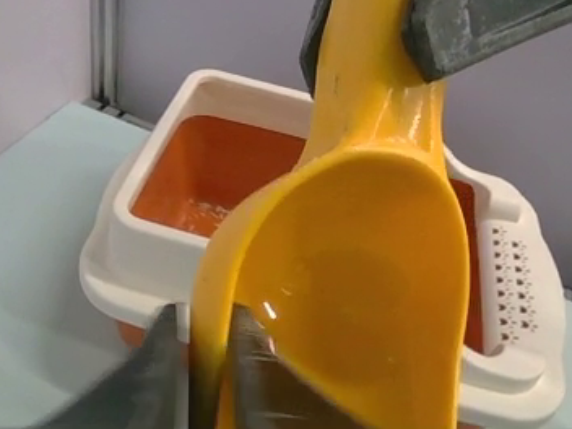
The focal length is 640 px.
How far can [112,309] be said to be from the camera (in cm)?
47.7

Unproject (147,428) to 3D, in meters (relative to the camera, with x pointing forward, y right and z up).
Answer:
(0.072, -0.016, -0.025)

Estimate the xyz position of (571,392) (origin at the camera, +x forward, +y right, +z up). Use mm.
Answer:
(636, 270, -170)

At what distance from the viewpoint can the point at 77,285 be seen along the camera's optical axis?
1.970 ft

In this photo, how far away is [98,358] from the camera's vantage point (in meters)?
0.548

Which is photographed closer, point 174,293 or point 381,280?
point 381,280

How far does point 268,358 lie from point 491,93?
0.664m

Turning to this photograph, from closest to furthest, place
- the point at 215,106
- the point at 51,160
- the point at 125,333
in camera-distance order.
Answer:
the point at 125,333, the point at 215,106, the point at 51,160

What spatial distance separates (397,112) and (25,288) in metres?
0.528

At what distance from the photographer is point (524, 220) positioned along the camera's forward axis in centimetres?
59.7

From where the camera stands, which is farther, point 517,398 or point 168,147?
point 168,147

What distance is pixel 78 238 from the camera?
0.645m

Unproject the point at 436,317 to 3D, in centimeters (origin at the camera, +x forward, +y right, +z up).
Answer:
(16.2, 3.7, -2.6)

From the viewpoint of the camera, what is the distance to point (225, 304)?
0.397 ft

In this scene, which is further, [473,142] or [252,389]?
[473,142]

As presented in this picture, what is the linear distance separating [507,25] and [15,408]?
1.594ft

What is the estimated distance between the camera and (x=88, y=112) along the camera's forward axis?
803mm

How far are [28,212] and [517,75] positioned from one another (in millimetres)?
534

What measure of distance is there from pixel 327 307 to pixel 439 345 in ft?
0.095

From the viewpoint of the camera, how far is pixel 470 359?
0.464m

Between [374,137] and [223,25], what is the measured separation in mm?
676

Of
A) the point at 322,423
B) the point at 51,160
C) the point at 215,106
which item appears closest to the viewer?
the point at 322,423

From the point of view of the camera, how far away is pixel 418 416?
0.163 metres
